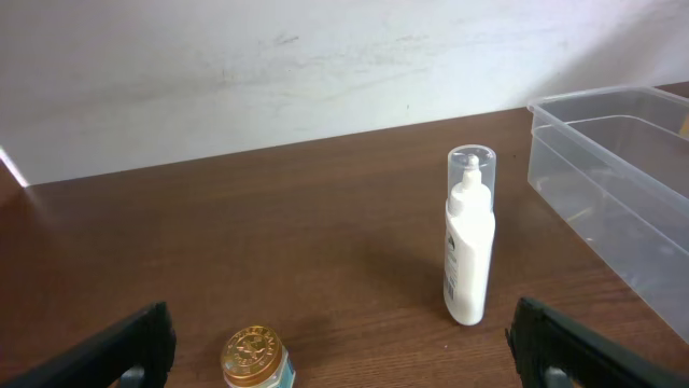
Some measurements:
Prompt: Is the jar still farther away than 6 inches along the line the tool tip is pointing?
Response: no

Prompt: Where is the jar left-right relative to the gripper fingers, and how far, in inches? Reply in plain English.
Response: I'd say 2.2 inches left.

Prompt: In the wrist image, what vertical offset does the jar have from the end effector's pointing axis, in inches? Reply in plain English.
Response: 4.6 inches down relative to the gripper axis.

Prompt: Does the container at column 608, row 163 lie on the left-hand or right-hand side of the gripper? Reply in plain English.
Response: It's right for the container at column 608, row 163.

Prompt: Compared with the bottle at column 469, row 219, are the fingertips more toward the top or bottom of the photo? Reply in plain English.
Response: The fingertips are nearer the bottom of the photo than the bottle at column 469, row 219.

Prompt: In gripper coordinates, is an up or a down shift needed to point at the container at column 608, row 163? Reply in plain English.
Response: Move down.

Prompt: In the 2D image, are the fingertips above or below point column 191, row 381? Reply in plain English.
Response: The fingertips appear above point column 191, row 381 in the 2D image.

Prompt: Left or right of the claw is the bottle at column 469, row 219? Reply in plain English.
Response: It's right for the bottle at column 469, row 219.

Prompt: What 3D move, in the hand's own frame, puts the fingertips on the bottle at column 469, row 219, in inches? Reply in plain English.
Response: Shift 3.2 inches right, 1.6 inches down and 4.9 inches forward.

